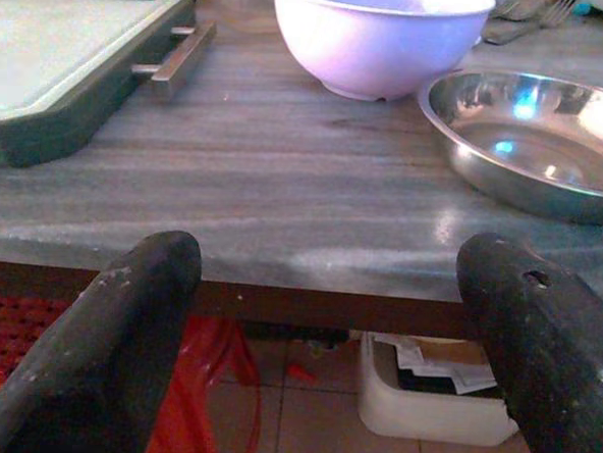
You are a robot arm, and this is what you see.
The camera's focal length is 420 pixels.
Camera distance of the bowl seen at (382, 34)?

0.22 m.

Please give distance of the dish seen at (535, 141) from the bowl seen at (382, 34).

0.11 m.

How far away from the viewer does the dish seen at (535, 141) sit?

0.24 m.

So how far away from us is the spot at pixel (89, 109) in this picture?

0.21 m.

